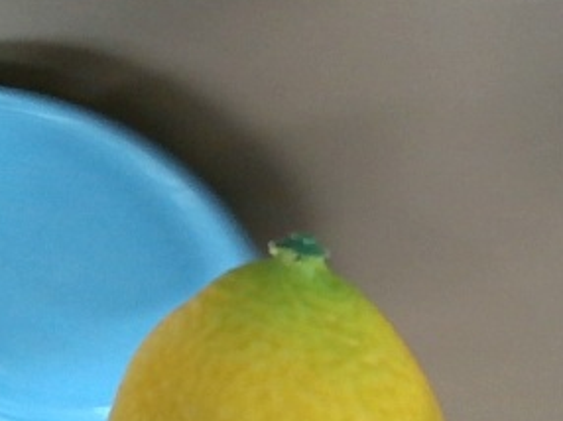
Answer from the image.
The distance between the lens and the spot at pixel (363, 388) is 12.4 cm.
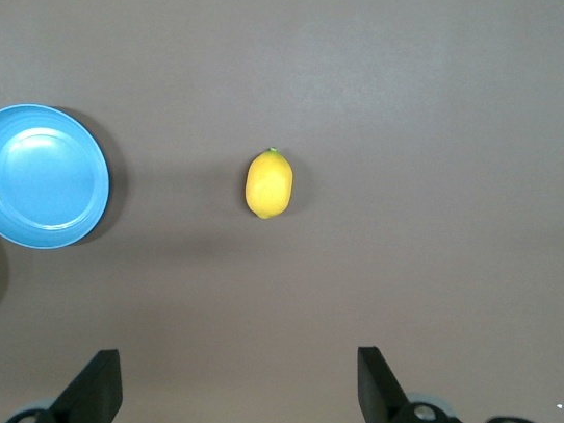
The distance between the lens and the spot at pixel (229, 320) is 61.3 cm.
